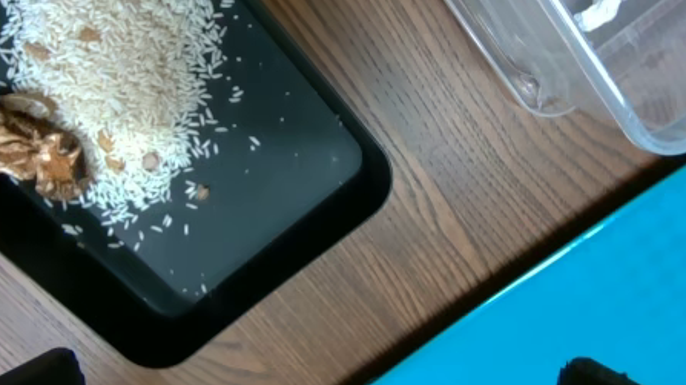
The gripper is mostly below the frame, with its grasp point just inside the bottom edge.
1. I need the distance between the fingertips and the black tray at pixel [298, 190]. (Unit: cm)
20.5 cm.
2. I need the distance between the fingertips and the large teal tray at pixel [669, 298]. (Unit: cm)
33.7 cm.
